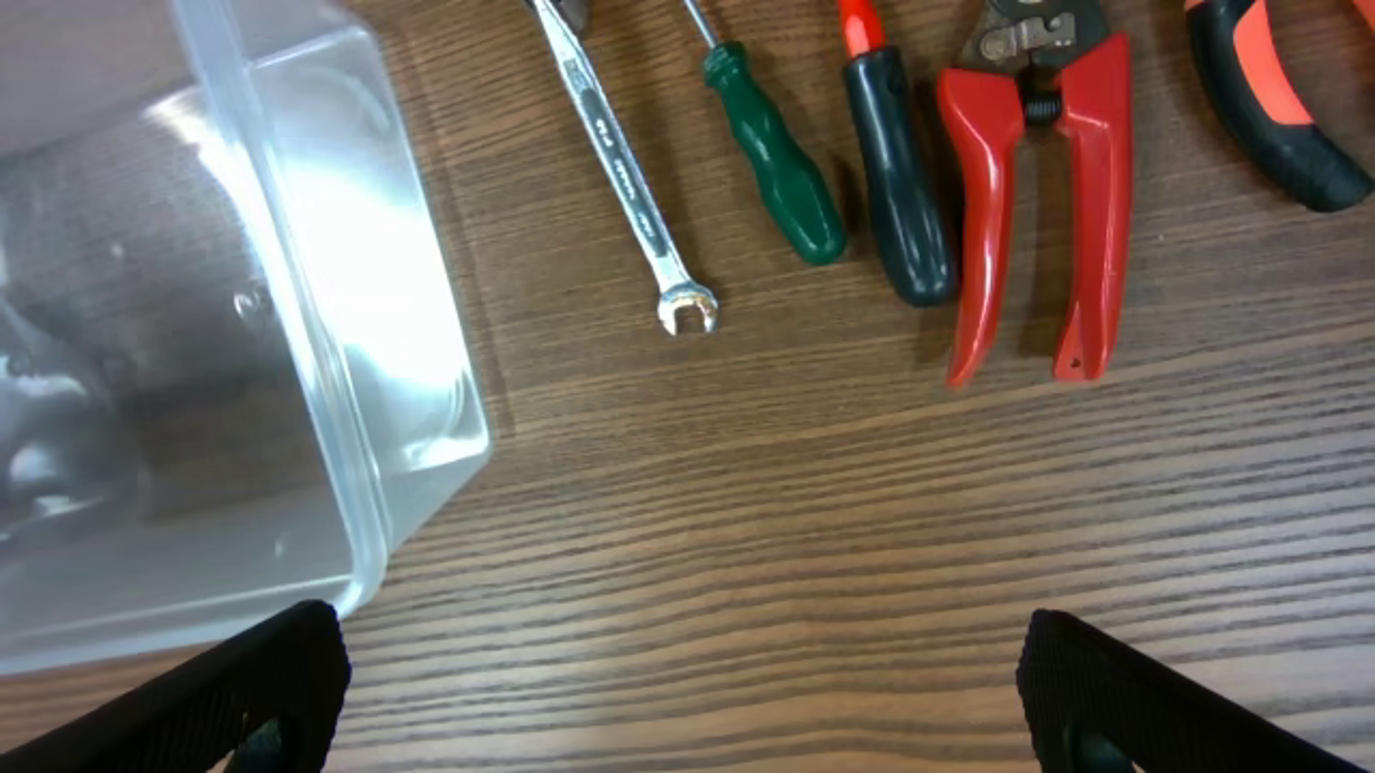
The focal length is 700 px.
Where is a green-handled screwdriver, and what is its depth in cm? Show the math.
Position in the image: (768, 159)
Opposite edges: (737, 141), (784, 118)
Size in pixels = sqrt((784 - 737)^2 + (141 - 118)^2) = 52 px
True size: about 1.6 cm
Distance from the camera = focal length * true size / size in pixels = 700 * 1.6 / 52 = 21.5 cm
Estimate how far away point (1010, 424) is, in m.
0.23
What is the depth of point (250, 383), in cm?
27.6
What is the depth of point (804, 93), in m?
0.22
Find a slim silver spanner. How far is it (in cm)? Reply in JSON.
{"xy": [624, 183], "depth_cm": 22.1}
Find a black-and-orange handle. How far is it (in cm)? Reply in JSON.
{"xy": [1268, 108], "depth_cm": 18.6}
